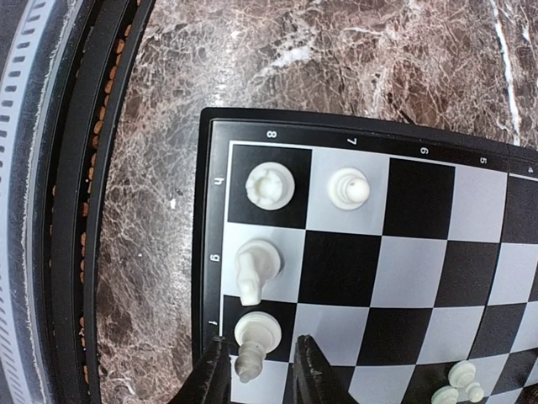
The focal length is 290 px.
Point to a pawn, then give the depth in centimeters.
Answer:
(349, 188), 10.6 cm
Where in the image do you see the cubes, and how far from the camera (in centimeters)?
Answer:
no cubes in view
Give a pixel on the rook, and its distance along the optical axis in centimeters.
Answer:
(269, 185), 10.5 cm
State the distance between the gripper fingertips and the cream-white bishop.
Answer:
1.2 cm
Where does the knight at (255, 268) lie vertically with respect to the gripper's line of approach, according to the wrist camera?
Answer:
up: 3.0 cm
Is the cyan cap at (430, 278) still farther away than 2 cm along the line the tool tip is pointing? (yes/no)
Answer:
not in view
